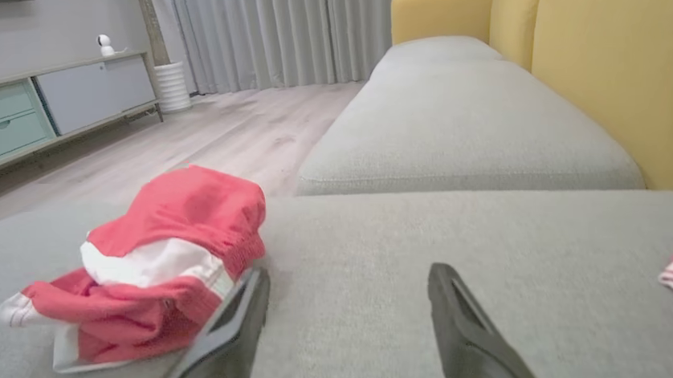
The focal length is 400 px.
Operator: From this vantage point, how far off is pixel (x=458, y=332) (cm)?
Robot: 7.9 cm
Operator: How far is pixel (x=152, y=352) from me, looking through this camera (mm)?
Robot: 244 mm
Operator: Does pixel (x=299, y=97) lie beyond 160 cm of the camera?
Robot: yes
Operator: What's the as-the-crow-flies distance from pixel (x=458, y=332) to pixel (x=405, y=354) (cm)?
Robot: 16.1 cm
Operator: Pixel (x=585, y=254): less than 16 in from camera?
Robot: yes
